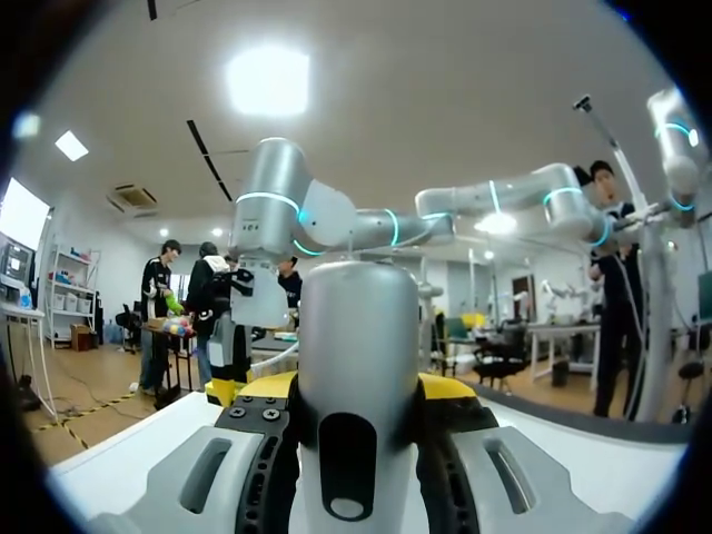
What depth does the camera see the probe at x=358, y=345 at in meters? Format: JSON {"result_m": 0.08}
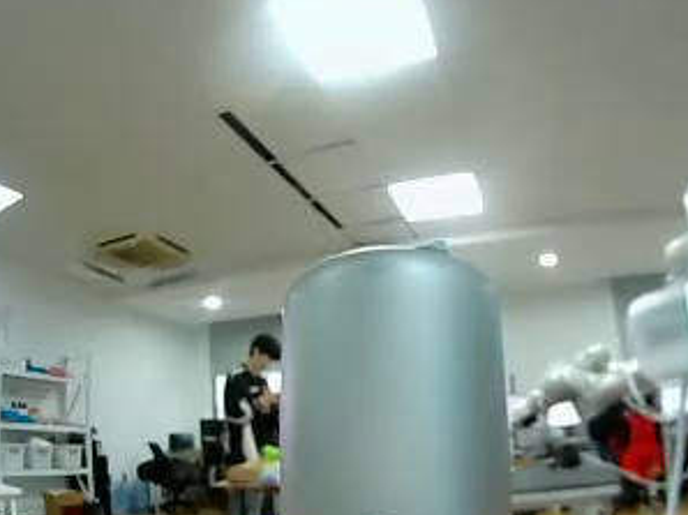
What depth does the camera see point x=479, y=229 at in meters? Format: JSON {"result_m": 4.04}
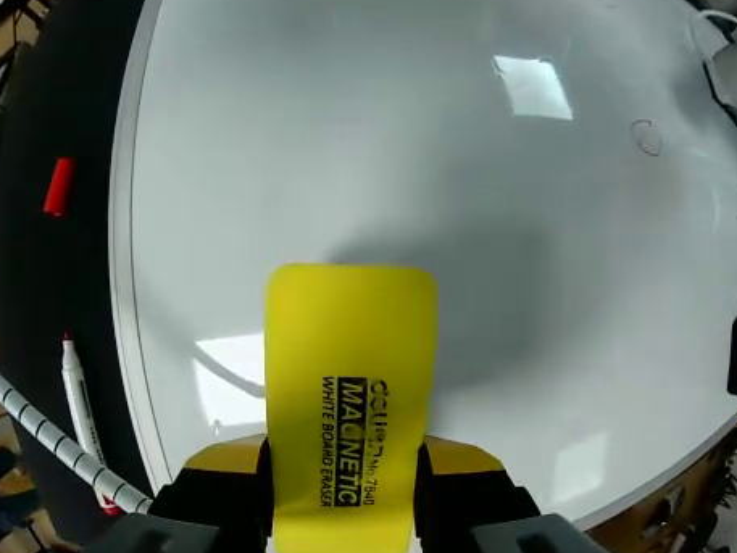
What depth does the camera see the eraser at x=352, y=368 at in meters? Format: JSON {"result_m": 0.09}
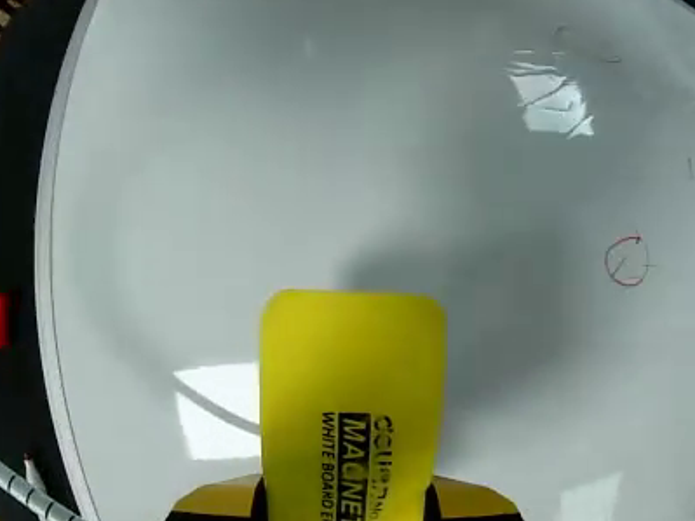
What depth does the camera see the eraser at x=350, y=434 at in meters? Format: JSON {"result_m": 0.08}
